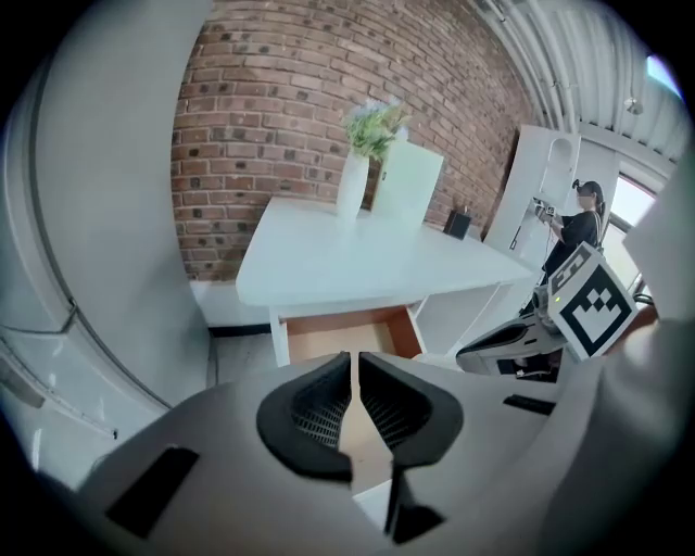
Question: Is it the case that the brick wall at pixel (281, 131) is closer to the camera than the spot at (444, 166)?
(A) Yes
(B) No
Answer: A

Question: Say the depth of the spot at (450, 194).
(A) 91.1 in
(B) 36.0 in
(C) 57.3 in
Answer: B

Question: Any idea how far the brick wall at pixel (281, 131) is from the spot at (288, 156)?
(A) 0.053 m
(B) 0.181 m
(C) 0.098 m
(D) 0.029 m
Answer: C

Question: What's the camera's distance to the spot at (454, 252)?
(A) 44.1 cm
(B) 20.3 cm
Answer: A

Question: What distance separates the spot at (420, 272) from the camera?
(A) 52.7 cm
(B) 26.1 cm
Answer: B

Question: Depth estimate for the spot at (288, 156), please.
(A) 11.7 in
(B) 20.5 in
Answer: B

